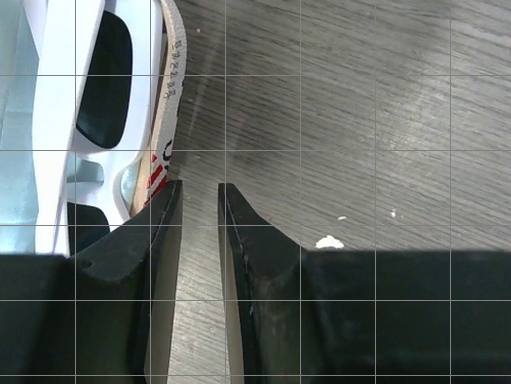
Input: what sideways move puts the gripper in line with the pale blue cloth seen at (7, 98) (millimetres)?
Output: 65 mm to the left or so.
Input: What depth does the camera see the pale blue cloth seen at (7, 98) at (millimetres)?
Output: The depth is 137 mm.
